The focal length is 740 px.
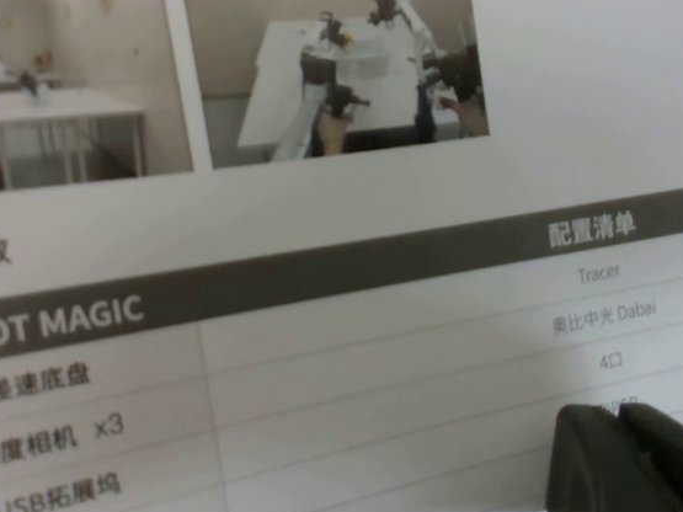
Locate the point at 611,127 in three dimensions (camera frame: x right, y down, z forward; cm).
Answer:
(4.5, -2.1, 12.7)

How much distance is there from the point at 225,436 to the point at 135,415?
0.042ft

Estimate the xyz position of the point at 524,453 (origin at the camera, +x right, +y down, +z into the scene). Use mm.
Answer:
(30, 32, 121)

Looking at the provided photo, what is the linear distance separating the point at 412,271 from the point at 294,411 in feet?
0.092

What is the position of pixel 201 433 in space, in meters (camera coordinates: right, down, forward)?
(-0.020, 0.025, 0.103)

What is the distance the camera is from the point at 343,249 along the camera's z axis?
0.353 ft

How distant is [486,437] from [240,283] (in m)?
0.047

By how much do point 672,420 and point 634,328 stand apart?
25mm

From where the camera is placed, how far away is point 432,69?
0.378 feet

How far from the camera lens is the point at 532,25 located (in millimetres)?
122

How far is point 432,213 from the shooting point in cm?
11.6

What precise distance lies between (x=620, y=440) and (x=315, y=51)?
68 mm

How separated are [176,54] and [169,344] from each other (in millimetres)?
40

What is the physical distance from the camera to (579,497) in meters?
0.096

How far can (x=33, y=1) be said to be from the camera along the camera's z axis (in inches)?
3.81

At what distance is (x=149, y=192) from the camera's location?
100 mm

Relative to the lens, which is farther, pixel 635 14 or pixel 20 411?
pixel 635 14

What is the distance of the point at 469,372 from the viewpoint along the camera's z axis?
11.8cm

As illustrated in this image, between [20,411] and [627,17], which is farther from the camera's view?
[627,17]

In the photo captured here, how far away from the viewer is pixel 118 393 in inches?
3.95
